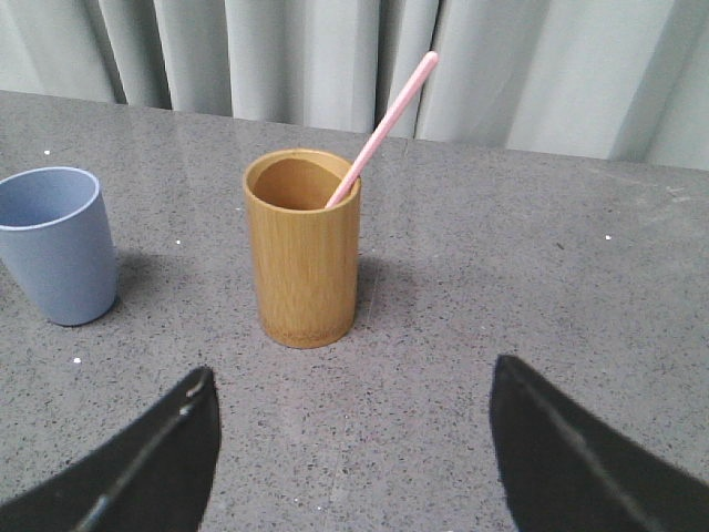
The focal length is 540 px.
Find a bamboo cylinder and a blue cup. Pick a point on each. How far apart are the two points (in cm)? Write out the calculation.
Bamboo cylinder: pixel (304, 243), depth ≈ 34.6 cm
Blue cup: pixel (58, 252), depth ≈ 36.8 cm
Offset in the image plane ≈ 16.6 cm
Depth offset = 36.8 − 34.6 = 2.2 cm
Straight-line distance = √(offset in the image plane² + depth offset²) = √(16.6² + 2.2²) = 16.7 cm
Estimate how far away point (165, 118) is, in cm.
70.9
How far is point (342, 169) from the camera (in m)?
0.380
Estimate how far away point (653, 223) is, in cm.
56.7
